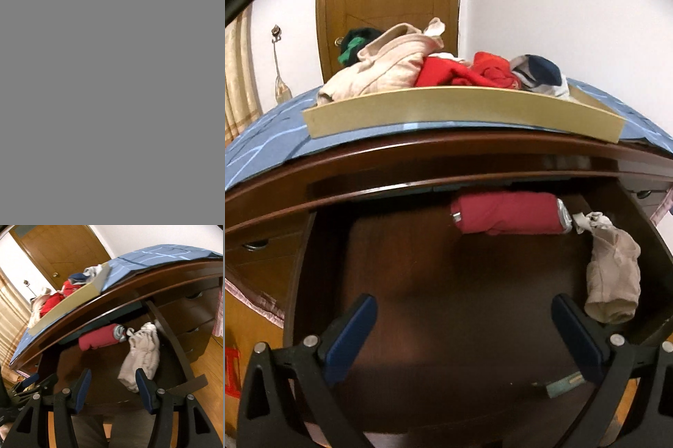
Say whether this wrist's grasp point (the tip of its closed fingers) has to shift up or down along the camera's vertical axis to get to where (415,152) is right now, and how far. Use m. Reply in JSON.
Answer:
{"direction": "up", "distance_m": 0.095}

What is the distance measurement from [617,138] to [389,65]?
23.0 centimetres

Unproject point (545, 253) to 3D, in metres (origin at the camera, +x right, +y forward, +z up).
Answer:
(0.123, 0.248, -0.038)

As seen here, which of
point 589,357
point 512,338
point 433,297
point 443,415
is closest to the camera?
point 589,357

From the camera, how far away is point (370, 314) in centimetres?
9.8

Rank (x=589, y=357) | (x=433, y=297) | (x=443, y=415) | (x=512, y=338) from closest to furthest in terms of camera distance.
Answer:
(x=589, y=357) → (x=443, y=415) → (x=512, y=338) → (x=433, y=297)

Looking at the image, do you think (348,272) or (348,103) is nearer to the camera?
(348,103)

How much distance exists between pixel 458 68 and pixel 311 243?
0.20m

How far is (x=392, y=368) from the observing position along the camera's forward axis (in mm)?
164

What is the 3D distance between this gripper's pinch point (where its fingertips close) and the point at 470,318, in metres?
0.09

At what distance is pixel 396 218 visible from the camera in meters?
0.29

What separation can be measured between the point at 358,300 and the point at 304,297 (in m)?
0.10

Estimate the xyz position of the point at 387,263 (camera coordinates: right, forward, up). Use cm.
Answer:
(-7.5, 24.4, -4.7)

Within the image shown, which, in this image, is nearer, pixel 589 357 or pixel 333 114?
pixel 589 357

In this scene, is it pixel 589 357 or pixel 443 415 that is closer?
pixel 589 357

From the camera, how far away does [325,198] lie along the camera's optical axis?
0.18 m

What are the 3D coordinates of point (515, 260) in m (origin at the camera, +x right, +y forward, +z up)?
(0.080, 0.243, -0.044)

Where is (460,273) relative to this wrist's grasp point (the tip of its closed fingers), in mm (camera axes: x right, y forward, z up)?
(4, 107, -14)

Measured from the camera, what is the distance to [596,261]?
208mm

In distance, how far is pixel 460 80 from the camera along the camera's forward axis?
13.3 cm

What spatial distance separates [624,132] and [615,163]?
0.04m

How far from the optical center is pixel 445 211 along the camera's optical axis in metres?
0.29

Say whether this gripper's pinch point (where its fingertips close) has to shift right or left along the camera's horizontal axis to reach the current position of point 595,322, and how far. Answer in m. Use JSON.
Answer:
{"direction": "right", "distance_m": 0.054}

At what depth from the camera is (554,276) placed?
0.23 m

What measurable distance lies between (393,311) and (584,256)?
253mm

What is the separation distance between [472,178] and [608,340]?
0.17 m

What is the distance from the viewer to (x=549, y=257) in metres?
0.24
